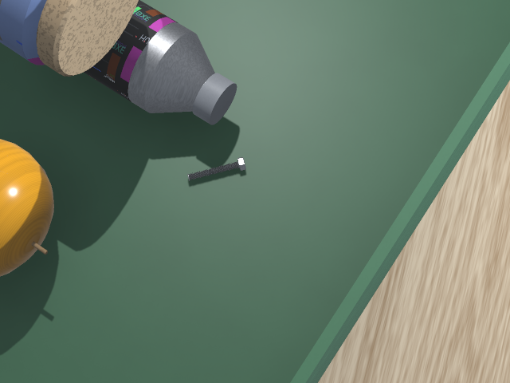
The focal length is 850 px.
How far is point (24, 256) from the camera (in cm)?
49.0
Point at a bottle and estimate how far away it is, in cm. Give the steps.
Location: (163, 69)
Opposite edges: (118, 39), (228, 107)
Size in the image = sqrt((228 - 118)^2 + (107 - 39)^2) = 129 px
Real size: about 7.9 cm
Distance = focal length * real size / size in the image = 850 * 7.9 / 129 = 52.1 cm
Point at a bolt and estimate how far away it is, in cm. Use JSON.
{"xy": [219, 169], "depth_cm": 54.1}
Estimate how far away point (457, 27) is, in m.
0.577
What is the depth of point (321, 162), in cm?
54.7
